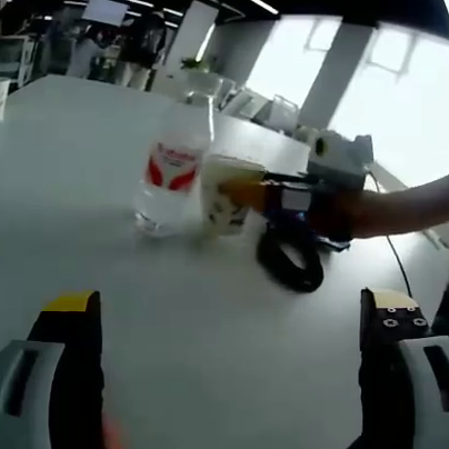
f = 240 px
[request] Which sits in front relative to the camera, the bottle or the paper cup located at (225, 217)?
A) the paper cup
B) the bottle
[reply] B) the bottle
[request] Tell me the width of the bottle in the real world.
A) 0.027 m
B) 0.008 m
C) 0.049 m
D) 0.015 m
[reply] C) 0.049 m
